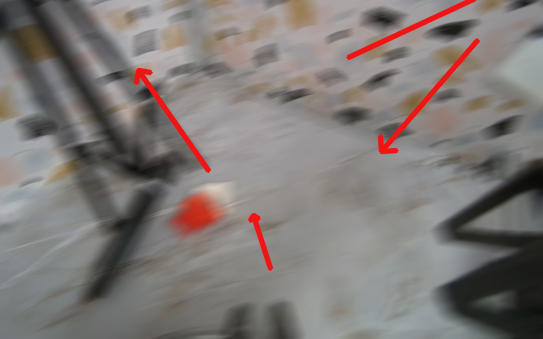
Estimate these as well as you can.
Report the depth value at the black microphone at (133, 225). About 14.1 inches.
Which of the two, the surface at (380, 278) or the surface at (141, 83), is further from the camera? The surface at (141, 83).
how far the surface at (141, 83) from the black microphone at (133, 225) About 13.5 inches.
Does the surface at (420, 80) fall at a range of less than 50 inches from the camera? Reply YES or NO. YES.
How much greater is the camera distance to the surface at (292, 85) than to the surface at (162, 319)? About 11.9 inches.
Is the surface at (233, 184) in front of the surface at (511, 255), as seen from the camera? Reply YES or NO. NO.
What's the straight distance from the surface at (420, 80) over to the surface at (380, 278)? About 14.0 inches.
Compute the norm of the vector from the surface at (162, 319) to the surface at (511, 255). About 14.1 inches.
